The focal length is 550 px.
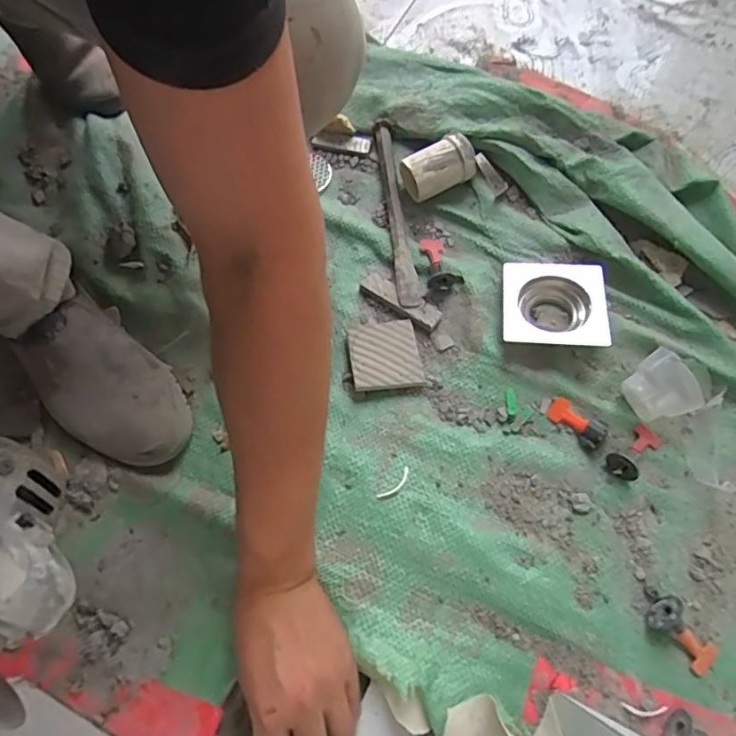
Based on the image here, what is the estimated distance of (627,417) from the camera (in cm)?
53.5

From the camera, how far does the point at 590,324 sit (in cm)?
54.2

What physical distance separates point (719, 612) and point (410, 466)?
11.53 inches

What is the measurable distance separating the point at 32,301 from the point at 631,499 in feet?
1.82

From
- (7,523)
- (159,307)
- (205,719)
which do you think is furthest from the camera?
(159,307)

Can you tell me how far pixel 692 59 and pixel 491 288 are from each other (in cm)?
47.3

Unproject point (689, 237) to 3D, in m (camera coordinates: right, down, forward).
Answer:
(0.333, -0.136, 0.560)

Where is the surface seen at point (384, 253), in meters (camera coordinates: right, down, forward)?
(0.018, -0.127, 0.606)

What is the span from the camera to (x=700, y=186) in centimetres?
58.8

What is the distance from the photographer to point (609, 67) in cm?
70.8

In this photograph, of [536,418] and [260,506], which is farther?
[536,418]

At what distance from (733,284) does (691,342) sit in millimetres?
74

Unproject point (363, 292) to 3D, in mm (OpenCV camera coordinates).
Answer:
(-5, -82, 591)

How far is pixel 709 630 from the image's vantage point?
46.8cm

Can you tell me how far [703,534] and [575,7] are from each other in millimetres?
699

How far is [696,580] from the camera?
1.582 feet

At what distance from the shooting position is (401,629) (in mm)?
473

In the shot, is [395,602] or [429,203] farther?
[429,203]

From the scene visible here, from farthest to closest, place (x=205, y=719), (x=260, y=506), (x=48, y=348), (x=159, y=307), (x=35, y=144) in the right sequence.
(x=35, y=144) → (x=159, y=307) → (x=48, y=348) → (x=205, y=719) → (x=260, y=506)

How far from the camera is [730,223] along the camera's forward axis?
0.59 metres

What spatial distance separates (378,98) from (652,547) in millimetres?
574

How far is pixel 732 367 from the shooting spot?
53.6cm

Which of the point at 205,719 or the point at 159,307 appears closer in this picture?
the point at 205,719
